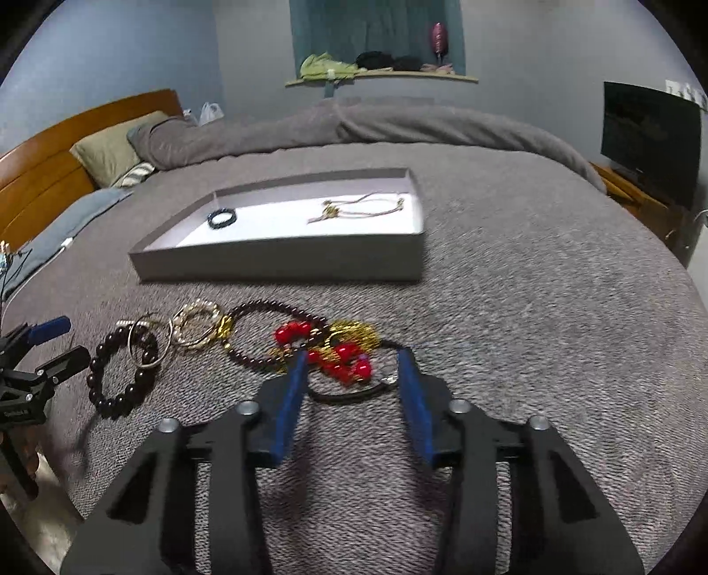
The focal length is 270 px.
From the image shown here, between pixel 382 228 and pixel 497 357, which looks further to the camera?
pixel 382 228

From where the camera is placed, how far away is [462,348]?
14.4cm

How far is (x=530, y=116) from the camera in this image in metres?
1.602

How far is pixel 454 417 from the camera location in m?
0.070

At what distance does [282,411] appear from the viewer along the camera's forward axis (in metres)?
0.077

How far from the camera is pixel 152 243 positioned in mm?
256

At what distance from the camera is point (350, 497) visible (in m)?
0.098

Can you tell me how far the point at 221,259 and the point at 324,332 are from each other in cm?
10.8

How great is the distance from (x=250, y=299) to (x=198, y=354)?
0.056 meters

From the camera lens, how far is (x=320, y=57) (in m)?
1.834

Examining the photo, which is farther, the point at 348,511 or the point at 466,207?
the point at 466,207

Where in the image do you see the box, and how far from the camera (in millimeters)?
(283, 261), 192 millimeters

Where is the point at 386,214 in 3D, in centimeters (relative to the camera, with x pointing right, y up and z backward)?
(3.7, 8.0, -28.1)

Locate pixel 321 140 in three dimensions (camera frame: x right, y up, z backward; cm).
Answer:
(-8.8, 44.7, -72.9)

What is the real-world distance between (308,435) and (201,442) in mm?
70

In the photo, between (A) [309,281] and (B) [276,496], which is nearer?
(B) [276,496]

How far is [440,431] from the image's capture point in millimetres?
68

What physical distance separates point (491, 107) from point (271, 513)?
2.574 m
